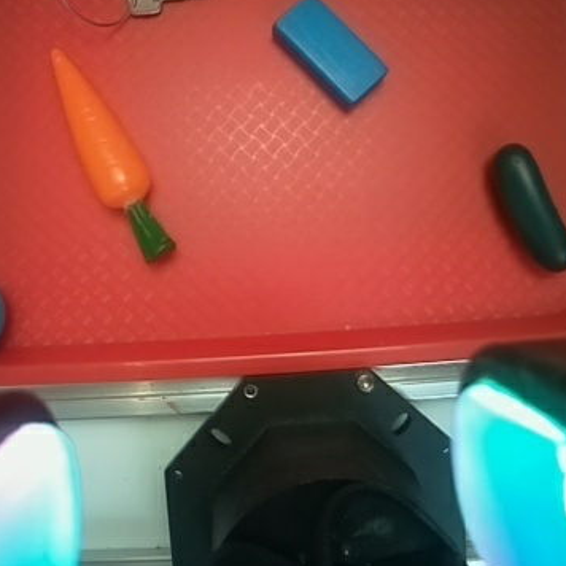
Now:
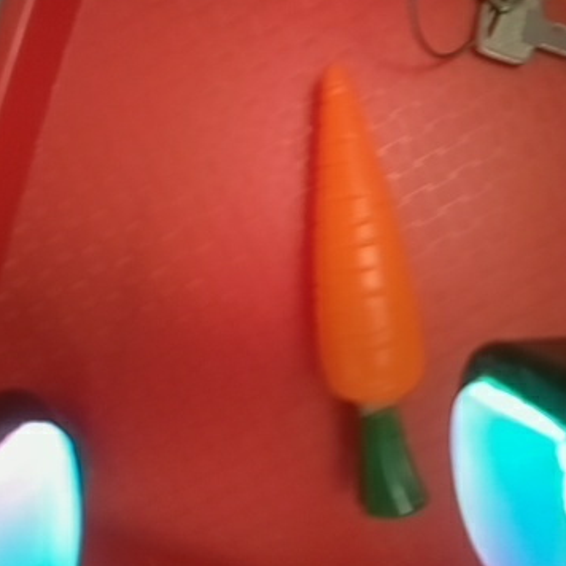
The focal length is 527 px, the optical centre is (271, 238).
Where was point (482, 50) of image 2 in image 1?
[134, 13]
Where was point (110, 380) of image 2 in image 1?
[5, 258]
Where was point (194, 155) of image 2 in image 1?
[9, 124]
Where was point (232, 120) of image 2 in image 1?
[22, 99]
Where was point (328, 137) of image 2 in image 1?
[61, 84]
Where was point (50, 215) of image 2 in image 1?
out of view
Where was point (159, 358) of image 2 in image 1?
[26, 236]
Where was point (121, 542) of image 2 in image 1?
[40, 349]
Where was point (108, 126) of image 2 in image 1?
out of view
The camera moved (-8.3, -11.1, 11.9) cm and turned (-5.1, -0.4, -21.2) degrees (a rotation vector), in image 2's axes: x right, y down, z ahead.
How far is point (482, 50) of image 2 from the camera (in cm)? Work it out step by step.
Same point in image 1: (134, 13)
Lens distortion: small
With the camera's turn undone = (134, 13) rotated by (5.1, 0.4, 21.2) degrees = (235, -80)
Parallax in x = 235 - 482 = -247 px
Pixels from centre = 235 - 271 = -36 px
Depth = (focal length * move right - pixels from centre * move ahead) / parallax = (527 * (-8.3) - (-36) * 11.9) / (-247) = (-4374.1 - (-428.4)) / (-247) = -3945.7 / (-247) = 16.0 cm
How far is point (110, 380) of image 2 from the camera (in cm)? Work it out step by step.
Same point in image 1: (5, 258)
Lens distortion: too large to triangulate
Estimated depth: about 16.3 cm
